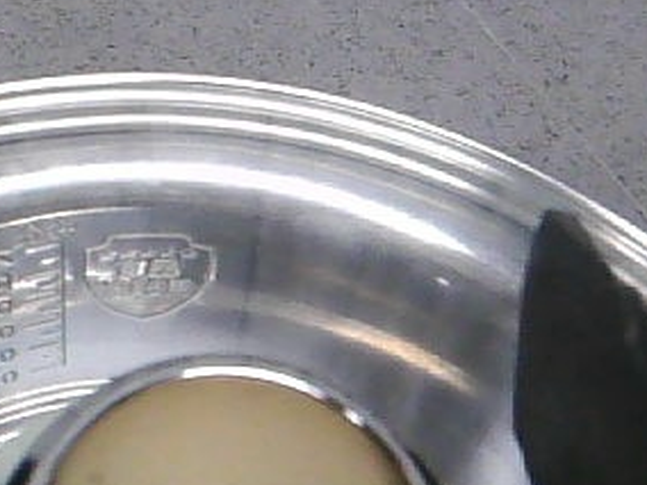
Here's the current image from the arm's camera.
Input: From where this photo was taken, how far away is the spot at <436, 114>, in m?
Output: 0.425 meters
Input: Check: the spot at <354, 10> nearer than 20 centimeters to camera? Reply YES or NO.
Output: NO
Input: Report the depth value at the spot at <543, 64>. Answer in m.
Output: 0.454 meters
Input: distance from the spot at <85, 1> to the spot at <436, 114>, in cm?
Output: 14.7 centimeters
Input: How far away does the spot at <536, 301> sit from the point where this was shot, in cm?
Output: 11.8 centimeters
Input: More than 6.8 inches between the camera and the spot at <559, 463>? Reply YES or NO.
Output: NO
